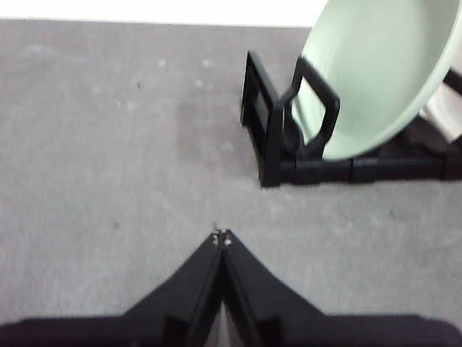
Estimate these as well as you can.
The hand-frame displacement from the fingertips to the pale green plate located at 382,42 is 0.141 metres right, 0.055 metres up and 0.238 metres forward.
